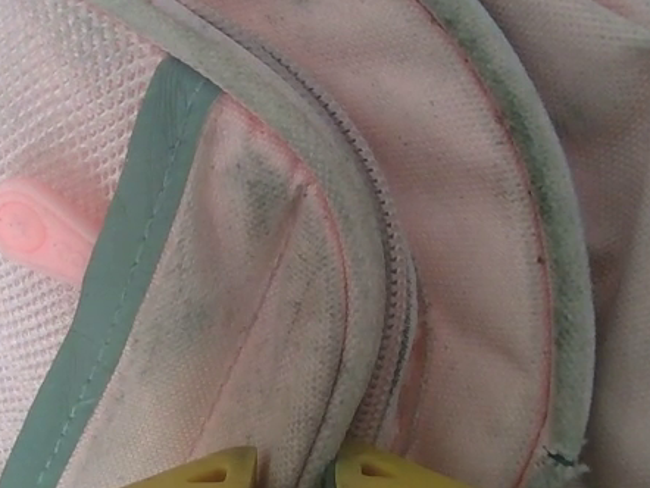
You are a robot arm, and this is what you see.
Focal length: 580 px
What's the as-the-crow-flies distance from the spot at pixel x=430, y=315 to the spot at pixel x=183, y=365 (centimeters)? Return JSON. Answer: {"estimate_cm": 4.5}
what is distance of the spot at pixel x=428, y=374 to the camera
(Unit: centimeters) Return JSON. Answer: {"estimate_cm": 10.7}
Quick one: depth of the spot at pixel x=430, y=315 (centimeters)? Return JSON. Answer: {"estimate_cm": 10.6}
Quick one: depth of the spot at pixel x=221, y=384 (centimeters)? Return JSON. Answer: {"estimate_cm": 9.7}
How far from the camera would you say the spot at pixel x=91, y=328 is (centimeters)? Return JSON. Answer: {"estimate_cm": 9.8}
